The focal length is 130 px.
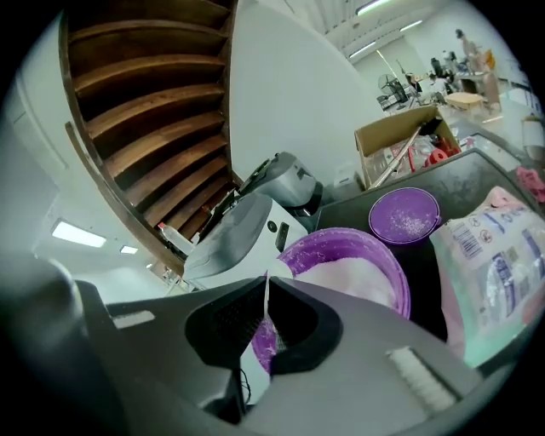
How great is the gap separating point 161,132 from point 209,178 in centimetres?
78.0

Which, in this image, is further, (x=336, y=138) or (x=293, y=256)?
(x=336, y=138)

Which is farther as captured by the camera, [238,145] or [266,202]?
[238,145]

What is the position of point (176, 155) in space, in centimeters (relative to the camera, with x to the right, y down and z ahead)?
(-84.0, -52.7, 94.9)

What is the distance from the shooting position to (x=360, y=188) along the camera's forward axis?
29.93 inches

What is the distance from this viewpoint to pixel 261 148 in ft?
4.355

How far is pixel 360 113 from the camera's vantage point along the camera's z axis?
2.567 ft

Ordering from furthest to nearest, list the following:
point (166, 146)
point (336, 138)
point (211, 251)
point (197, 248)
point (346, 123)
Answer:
point (336, 138), point (346, 123), point (166, 146), point (197, 248), point (211, 251)

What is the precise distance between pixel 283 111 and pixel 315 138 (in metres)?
0.386

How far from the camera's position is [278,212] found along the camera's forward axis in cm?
60.7

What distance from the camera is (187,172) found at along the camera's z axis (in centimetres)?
113.2

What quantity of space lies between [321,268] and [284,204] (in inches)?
32.17

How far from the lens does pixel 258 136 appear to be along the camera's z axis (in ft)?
4.054

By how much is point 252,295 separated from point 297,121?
1.326 meters

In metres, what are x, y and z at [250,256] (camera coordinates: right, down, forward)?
(-0.064, 0.141, 0.407)

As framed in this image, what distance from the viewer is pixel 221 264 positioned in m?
0.381

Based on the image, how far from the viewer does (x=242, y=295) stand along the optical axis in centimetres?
7.2
